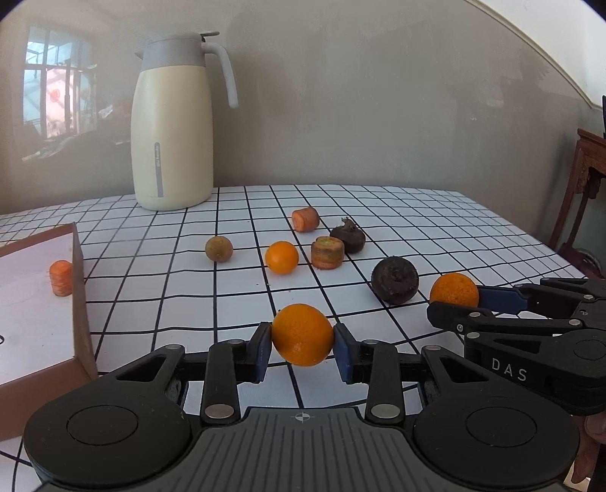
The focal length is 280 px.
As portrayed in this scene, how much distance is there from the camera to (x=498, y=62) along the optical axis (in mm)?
489

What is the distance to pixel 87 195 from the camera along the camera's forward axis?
448mm

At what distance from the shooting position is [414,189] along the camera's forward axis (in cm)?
59.1

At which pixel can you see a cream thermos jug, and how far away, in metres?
(172,125), 0.327 metres

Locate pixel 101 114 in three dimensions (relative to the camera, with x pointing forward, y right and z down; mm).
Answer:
(383, -383, -280)

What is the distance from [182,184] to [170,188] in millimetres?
19

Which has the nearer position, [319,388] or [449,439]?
[449,439]

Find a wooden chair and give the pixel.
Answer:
(583, 182)

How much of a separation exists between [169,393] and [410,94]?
2.158ft

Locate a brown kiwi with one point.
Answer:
(219, 248)

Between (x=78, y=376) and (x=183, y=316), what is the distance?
4.12 inches

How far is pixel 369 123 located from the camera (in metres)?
0.53

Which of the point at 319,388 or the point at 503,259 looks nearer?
the point at 319,388

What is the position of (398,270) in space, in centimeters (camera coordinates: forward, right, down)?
(24.0, 8.4, 0.8)

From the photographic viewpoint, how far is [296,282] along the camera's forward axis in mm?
261

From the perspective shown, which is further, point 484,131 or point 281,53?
point 484,131

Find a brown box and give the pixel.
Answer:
[81,288]

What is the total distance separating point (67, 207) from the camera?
39.0 cm

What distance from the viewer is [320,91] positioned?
474mm

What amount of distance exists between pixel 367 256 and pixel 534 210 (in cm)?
96.0

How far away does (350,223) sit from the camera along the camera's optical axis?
0.32 metres
